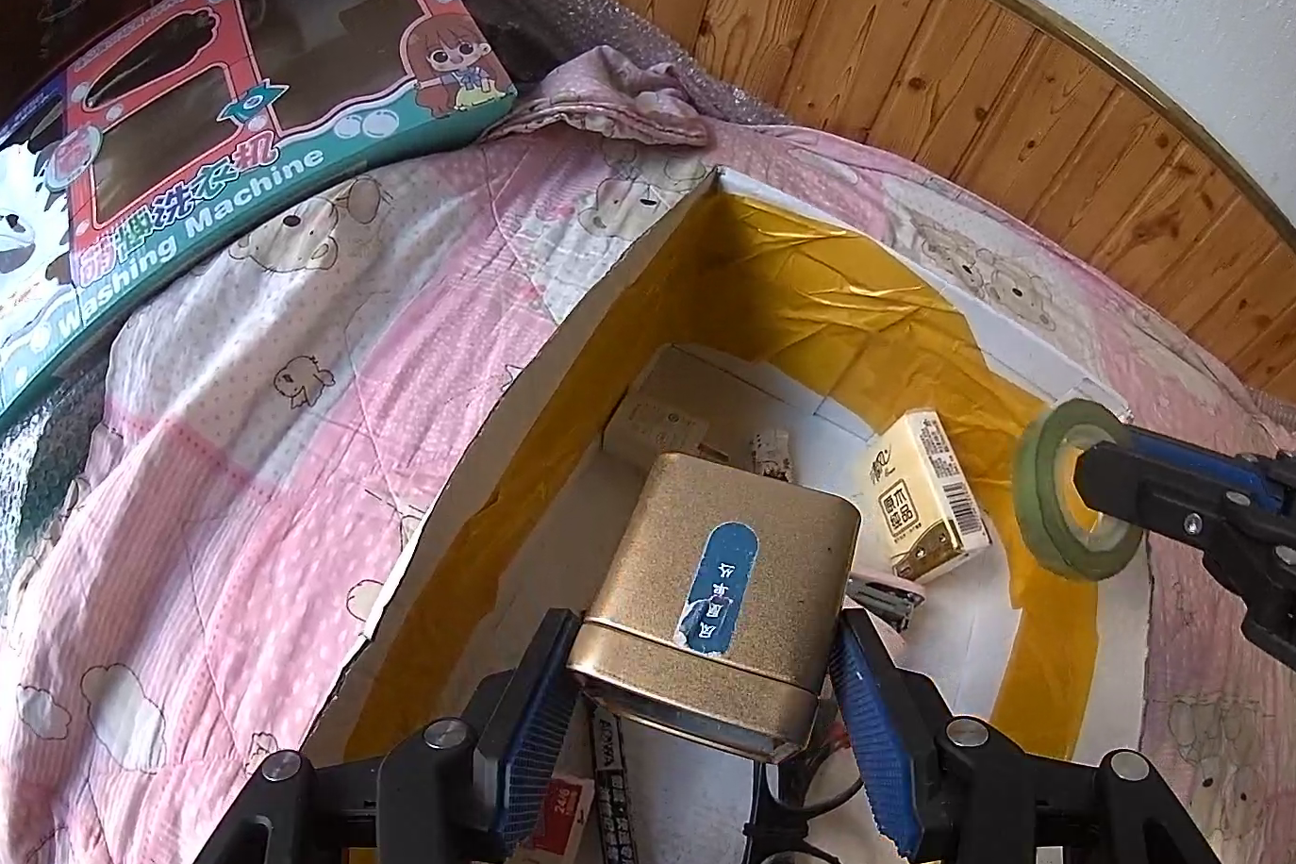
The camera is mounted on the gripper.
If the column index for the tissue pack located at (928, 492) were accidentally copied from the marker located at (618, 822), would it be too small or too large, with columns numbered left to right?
too small
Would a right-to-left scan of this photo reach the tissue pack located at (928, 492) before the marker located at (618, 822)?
yes
